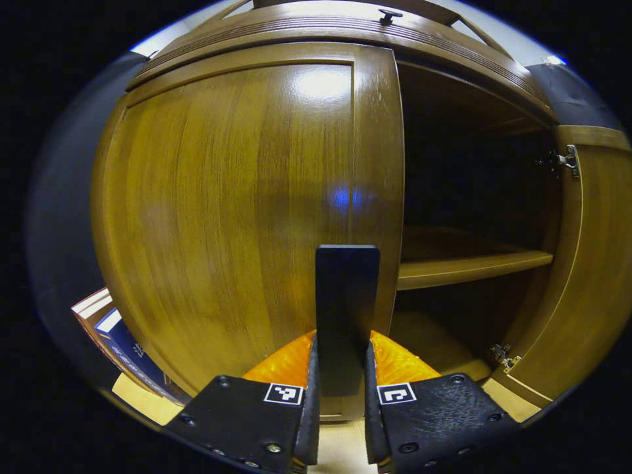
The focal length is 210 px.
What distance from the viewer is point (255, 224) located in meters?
0.124

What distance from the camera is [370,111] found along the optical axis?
10.7cm

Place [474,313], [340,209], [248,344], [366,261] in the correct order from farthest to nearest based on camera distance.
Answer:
[474,313], [248,344], [340,209], [366,261]

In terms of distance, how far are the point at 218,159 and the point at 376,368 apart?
161 mm

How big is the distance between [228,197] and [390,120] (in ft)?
0.375

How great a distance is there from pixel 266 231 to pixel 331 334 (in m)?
0.079

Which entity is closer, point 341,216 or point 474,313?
point 341,216

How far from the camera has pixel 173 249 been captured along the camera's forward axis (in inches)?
5.03

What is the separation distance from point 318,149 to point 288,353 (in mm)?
136

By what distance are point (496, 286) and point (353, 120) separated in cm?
36.1

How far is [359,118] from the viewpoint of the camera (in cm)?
10.8

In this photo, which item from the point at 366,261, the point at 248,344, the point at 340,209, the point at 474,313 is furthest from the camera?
the point at 474,313

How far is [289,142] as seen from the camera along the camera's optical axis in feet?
0.369

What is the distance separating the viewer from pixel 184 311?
5.53 inches

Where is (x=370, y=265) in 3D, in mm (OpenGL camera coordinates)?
(27, -16, -100)

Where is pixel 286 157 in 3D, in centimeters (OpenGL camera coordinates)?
(-1.9, 5.3, -11.5)

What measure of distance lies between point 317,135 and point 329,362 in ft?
0.524

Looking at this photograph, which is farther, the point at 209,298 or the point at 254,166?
the point at 209,298

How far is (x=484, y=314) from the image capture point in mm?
271

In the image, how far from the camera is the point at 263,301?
13.7cm

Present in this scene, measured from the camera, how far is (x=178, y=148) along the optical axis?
111mm

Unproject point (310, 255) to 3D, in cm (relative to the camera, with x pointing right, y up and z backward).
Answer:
(-0.4, -1.3, -12.9)
